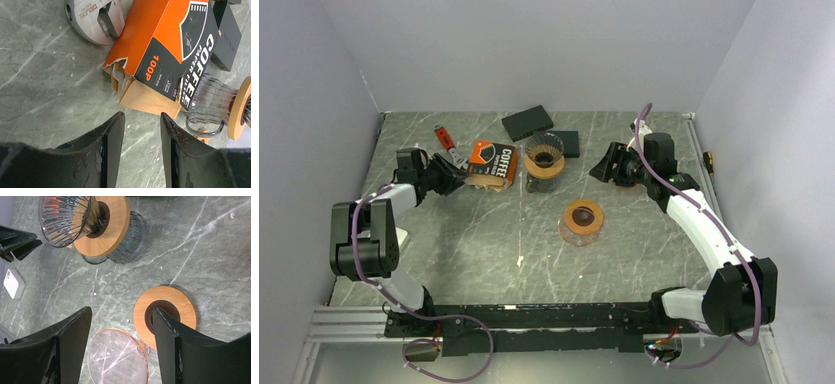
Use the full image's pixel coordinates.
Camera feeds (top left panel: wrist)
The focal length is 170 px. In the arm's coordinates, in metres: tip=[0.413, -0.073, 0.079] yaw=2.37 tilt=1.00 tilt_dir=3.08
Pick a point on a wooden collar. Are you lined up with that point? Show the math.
Wooden collar: pixel (242, 108)
Where the gripper would land if lowered straight down: (98, 98)
Gap right in the image ~ 0.195 m
Gap up in the image ~ -0.042 m
Image right, in the arm's axes = (cos(yaw), sin(yaw)) = (cos(2.37), sin(2.37)) = (-0.717, 0.697)
Image up, in the arm's axes = (-sin(yaw), cos(yaw)) = (-0.697, -0.717)
Move = gap right * image right + gap up * image up = 0.195 * (-0.717, 0.697) + (-0.042) * (-0.697, -0.717) = (-0.111, 0.166) m
New position = tip + move = (0.413, -0.073) + (-0.111, 0.166) = (0.302, 0.093) m
Distance to move = sqrt((-0.111)**2 + 0.166**2) = 0.200 m
Lined up (within 0.02 m)? 0.200 >= 0.02, so no
